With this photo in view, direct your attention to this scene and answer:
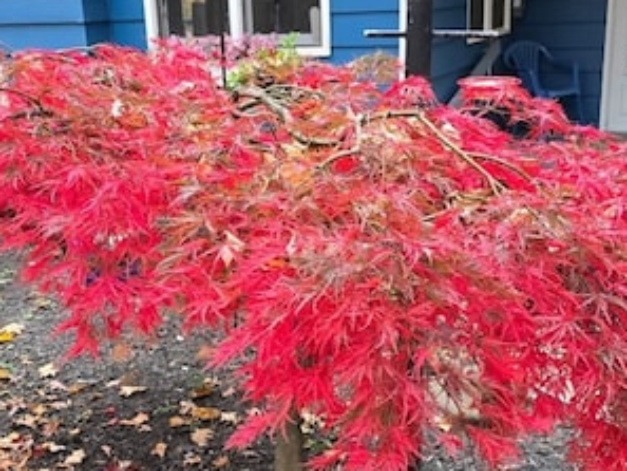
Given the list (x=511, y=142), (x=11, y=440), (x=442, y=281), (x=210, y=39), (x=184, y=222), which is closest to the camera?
(x=442, y=281)

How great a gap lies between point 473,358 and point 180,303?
76 cm

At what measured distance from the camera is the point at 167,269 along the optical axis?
183cm

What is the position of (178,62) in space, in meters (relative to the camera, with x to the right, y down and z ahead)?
(-0.44, -0.56, 2.89)

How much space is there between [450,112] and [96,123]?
906 millimetres

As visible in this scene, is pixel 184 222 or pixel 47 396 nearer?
pixel 184 222

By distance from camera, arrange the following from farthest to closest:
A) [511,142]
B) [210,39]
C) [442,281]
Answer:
[210,39], [511,142], [442,281]

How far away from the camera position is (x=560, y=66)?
7.23 metres

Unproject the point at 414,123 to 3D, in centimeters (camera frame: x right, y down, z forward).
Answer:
(25, -28, 221)

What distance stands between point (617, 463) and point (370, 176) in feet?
2.46

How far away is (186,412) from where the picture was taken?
11.6 feet

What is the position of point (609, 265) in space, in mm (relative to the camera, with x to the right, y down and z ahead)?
(514, 52, 1547)

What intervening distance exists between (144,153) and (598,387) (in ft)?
3.77

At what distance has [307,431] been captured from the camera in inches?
127

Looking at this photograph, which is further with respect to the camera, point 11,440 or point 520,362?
point 11,440

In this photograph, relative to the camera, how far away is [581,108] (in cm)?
732

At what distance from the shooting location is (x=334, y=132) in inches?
87.5

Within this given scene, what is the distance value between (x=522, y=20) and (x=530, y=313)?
619 centimetres

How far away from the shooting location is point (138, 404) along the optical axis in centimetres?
363

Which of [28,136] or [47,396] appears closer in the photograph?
[28,136]

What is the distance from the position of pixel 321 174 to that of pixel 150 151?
0.47 metres

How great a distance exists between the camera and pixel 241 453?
317 cm

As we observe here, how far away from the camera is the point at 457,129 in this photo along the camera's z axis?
2233 millimetres
